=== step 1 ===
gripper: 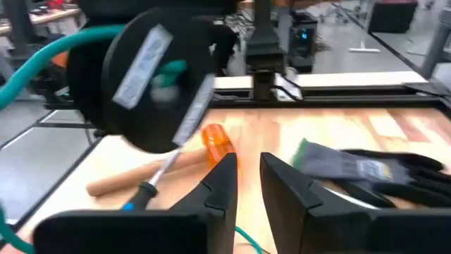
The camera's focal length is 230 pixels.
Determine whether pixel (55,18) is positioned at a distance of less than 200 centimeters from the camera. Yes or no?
No.

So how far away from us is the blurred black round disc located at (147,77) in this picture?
Its depth is about 9.6 centimeters.

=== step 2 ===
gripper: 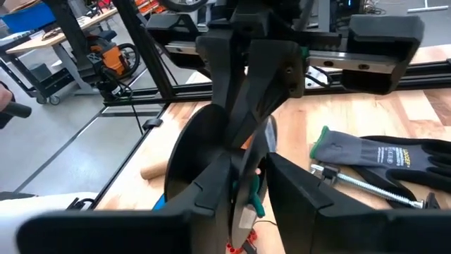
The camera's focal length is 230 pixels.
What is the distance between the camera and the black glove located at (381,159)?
Maybe 35.7 centimeters.

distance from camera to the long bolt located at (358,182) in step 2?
Around 34.4 centimeters.

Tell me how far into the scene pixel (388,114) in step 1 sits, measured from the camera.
48.5 centimeters, roughly.

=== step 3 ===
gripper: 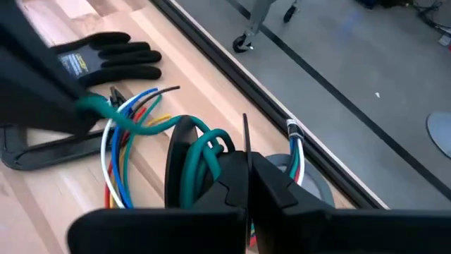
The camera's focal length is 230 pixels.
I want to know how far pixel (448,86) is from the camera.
187.7 centimeters from the camera.

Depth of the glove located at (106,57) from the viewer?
It's about 33.9 centimeters away.

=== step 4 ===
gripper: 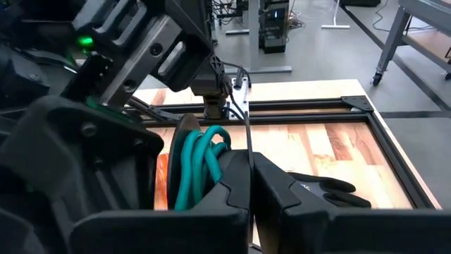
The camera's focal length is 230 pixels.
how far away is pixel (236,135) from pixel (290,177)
That's roughly 48.9 centimeters.

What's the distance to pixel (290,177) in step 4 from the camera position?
I'd estimate 7.7 centimeters.

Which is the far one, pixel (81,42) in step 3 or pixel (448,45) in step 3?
Pixel (448,45) in step 3 lies farther out.

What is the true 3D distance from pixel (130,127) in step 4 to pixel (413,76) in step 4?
Around 260.6 centimeters.

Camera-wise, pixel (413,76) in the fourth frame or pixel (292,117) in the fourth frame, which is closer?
Pixel (292,117) in the fourth frame, it seems.

